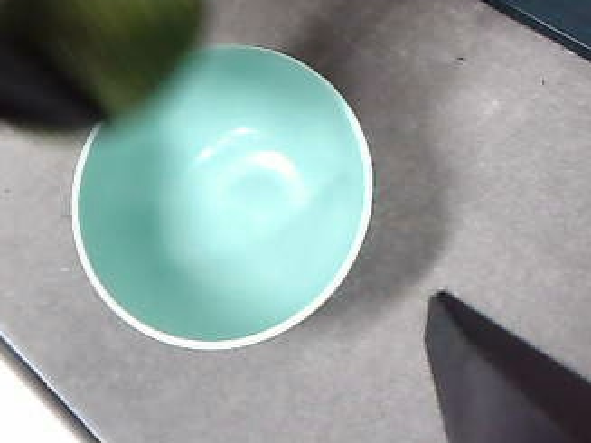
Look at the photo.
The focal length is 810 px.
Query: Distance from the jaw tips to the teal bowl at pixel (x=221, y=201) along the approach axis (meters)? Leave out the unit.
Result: 0.225
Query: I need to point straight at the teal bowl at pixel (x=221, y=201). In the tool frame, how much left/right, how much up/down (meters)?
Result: right: 0.008 and down: 0.092
